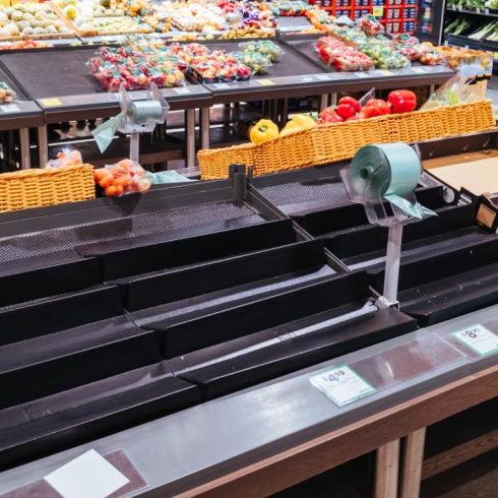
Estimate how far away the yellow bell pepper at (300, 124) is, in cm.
294.5
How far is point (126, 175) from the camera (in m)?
2.391
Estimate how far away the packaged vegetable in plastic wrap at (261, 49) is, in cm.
558.6
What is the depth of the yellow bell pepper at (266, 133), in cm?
294.9
